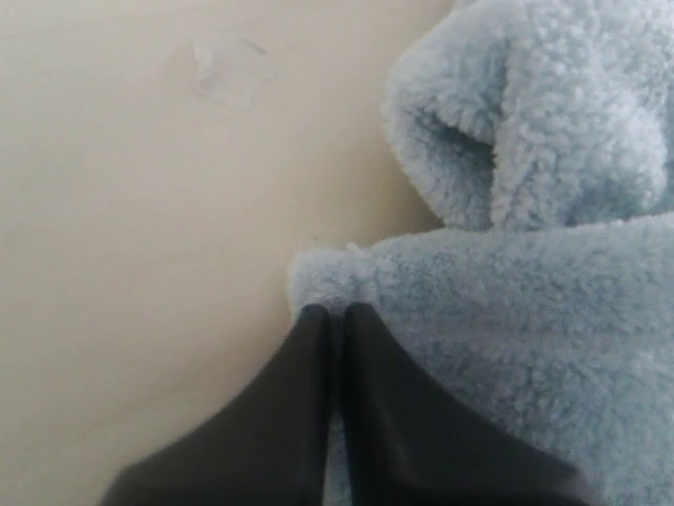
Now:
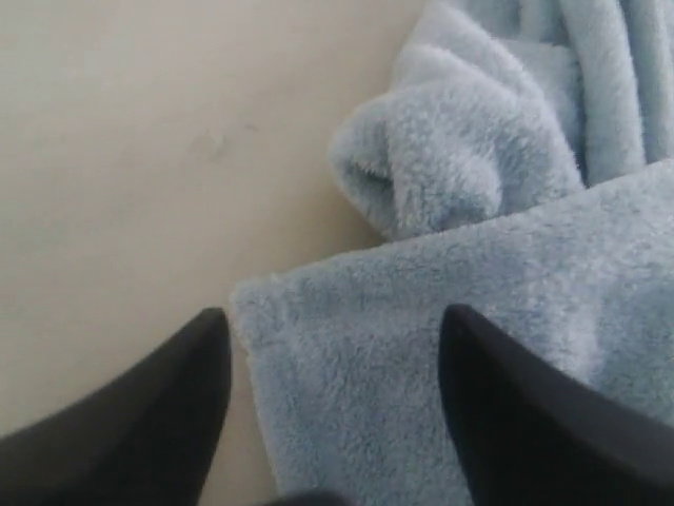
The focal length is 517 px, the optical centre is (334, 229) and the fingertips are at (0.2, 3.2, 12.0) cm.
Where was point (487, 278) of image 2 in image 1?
[647, 309]
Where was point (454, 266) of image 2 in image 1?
[593, 283]
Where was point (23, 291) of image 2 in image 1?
out of view
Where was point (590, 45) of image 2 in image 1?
out of view
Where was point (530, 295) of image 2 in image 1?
out of view
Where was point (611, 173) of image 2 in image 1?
out of view
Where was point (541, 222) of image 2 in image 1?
out of view
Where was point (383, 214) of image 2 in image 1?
[455, 192]
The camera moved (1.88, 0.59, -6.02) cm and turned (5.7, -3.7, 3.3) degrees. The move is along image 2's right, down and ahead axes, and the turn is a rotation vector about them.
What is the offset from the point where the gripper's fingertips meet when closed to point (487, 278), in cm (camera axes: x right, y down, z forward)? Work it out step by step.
Match in image 1: (647, 309)
Lens distortion: small
With the camera's turn undone = (647, 309) rotated by (-5.7, 3.7, -3.3) degrees = (707, 347)
Parallax in x = 707 − 487 = 220 px
Pixels from centre = 707 − 334 = 373 px
Depth = (focal length × move right − pixels from centre × move ahead) ÷ parallax = (517 × 1.88 − 373 × (-6.02)) ÷ 220 = (971.96 − (-2245.46)) ÷ 220 = 3217.42 ÷ 220 = 14.6 cm
Right of the camera = (x − centre x) × depth ÷ focal length = (487 − 334) × 14.6 ÷ 517 = 4.3 cm
Down from the camera = (y − centre y) × depth ÷ focal length = (278 − 229) × 14.6 ÷ 517 = 1.4 cm
From the fingertips = (right, down, depth) − fingertips = (4.3, 1.4, 14.6) − (0.2, 3.2, 12.0) = (4.1, -1.8, 2.6) cm
Is that point where the fingertips would close? no
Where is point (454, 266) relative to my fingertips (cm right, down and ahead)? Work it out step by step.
Match in image 1: (593, 283)
Lens distortion: small
With the camera's turn undone = (593, 283) rotated by (-5.7, 3.7, -3.3) degrees = (645, 322)
Parallax in x = 645 − 454 = 191 px
Pixels from centre = 645 − 334 = 311 px
Depth = (focal length × move right − pixels from centre × move ahead) ÷ parallax = (517 × 1.88 − 311 × (-6.02)) ÷ 191 = (971.96 − (-1872.22)) ÷ 191 = 2844.18 ÷ 191 = 14.9 cm
Right of the camera = (x − centre x) × depth ÷ focal length = (454 − 334) × 14.9 ÷ 517 = 3.5 cm
Down from the camera = (y − centre y) × depth ÷ focal length = (266 − 229) × 14.9 ÷ 517 = 1.1 cm
From the fingertips = (right, down, depth) − fingertips = (3.5, 1.1, 14.9) − (0.2, 3.2, 12.0) = (3.3, -2.1, 2.9) cm
Is that point where the fingertips would close? no
